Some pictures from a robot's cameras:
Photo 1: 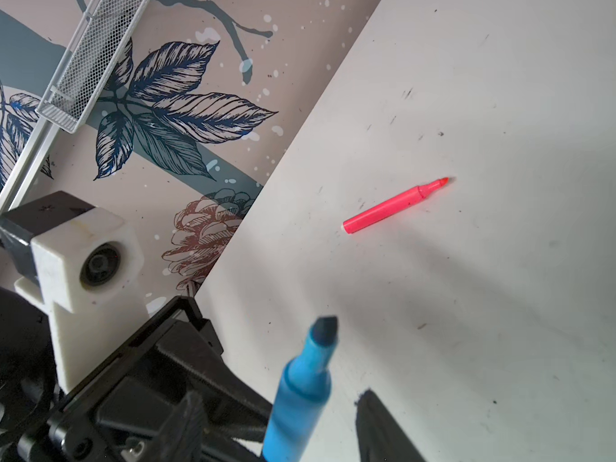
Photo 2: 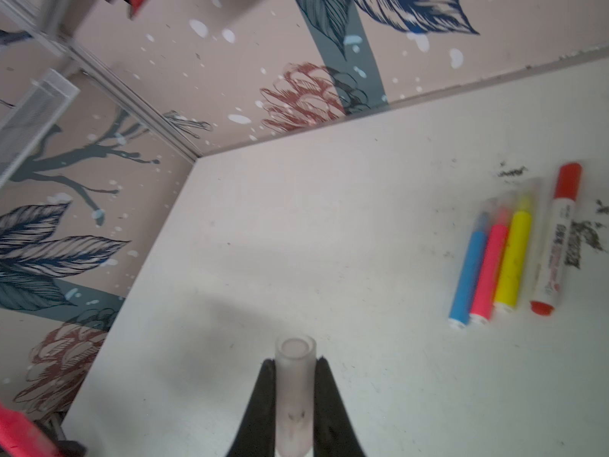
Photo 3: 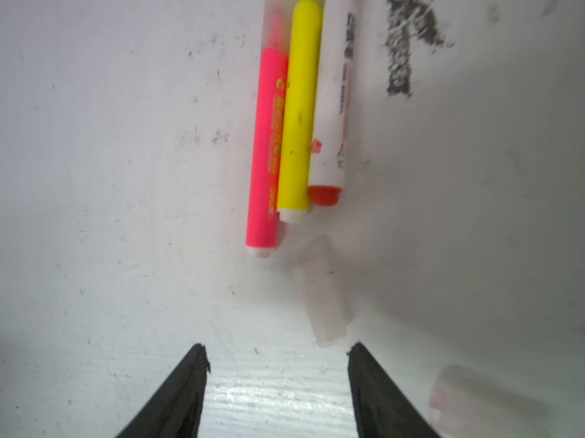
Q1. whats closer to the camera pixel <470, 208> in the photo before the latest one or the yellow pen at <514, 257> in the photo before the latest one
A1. The yellow pen at <514, 257> in the photo before the latest one.

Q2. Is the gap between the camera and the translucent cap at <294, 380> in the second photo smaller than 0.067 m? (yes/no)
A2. No.

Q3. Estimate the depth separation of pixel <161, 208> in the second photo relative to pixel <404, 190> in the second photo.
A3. 0.419 m.

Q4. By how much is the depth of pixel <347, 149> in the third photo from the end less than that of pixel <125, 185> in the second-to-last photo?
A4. 0.246 m.

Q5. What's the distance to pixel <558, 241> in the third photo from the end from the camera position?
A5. 0.224 m.

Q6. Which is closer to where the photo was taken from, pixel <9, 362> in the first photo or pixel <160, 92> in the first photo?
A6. Pixel <9, 362> in the first photo.

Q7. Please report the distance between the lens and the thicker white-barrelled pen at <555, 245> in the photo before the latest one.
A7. 0.241 m.

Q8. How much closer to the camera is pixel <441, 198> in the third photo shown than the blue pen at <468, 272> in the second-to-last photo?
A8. 0.160 m.

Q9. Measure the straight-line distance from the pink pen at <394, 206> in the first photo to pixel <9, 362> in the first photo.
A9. 0.324 m.

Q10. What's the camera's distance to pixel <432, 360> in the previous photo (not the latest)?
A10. 0.264 m.

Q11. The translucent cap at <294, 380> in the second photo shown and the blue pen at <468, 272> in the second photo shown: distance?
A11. 0.250 m.

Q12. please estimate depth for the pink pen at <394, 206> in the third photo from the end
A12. 0.328 m.

